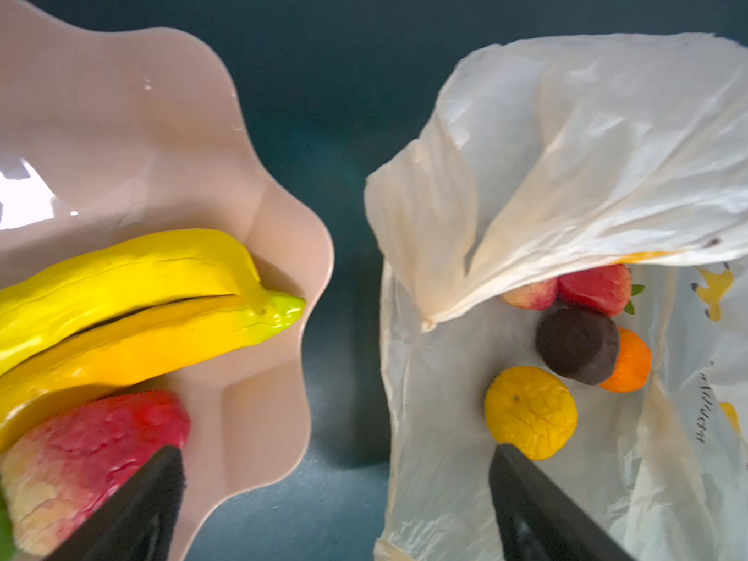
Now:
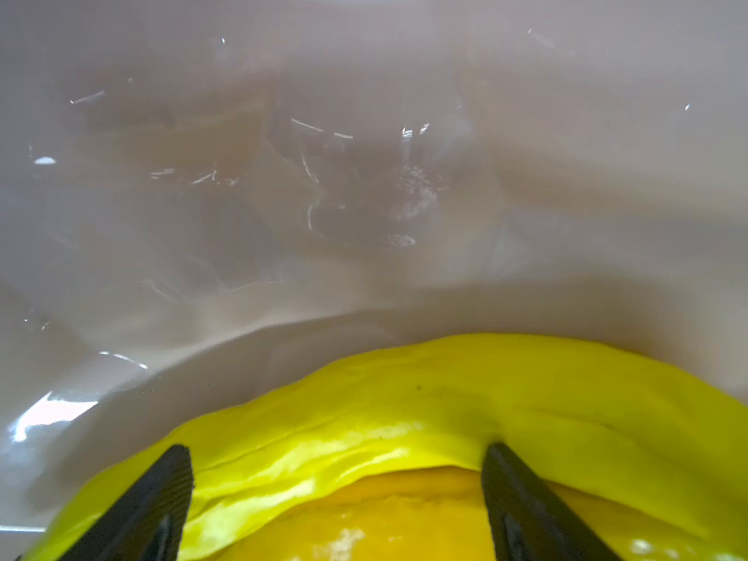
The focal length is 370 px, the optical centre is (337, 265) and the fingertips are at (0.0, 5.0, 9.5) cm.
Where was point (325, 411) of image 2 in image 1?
[47, 287]
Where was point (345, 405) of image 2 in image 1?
[61, 282]
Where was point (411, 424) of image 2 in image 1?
[107, 285]
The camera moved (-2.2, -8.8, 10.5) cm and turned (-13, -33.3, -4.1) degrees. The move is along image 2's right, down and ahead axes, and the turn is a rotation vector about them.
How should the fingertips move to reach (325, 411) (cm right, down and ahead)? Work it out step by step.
Same point in image 1: (47, 287)
Lens distortion: small
With the camera's turn undone = (47, 287) rotated by (13, 33.3, 4.1) degrees = (307, 195)
Parallax in y = 195 - 411 = -216 px
Pixels from centre = 195 - 265 = -70 px
Depth = (focal length × move down - pixels from centre × move ahead) / parallax = (370 × (-8.8) - (-70) × 10.5) / (-216) = (-3256 - (-735)) / (-216) = -2521 / (-216) = 11.7 cm
Right of the camera ≈ -0.4 cm
Down from the camera ≈ 4.3 cm
Offset = (right, down, depth) - fingertips = (-0.4, 4.3, 11.7) - (0.0, 5.0, 9.5) = (-0.4, -0.7, 2.2) cm
Between the fingers? no
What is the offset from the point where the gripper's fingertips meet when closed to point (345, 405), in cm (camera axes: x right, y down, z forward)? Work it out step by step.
Same point in image 1: (61, 282)
Lens distortion: small
With the camera's turn undone = (61, 282) rotated by (13, 33.3, 4.1) degrees = (316, 191)
Parallax in y = 191 - 405 = -214 px
Pixels from centre = 191 - 265 = -74 px
Depth = (focal length × move down - pixels from centre × move ahead) / parallax = (370 × (-8.8) - (-74) × 10.5) / (-214) = (-3256 - (-777)) / (-214) = -2479 / (-214) = 11.6 cm
Right of the camera ≈ 0.2 cm
Down from the camera ≈ 4.1 cm
Offset = (right, down, depth) - fingertips = (0.2, 4.1, 11.6) - (0.0, 5.0, 9.5) = (0.2, -0.9, 2.1) cm
Between the fingers? no
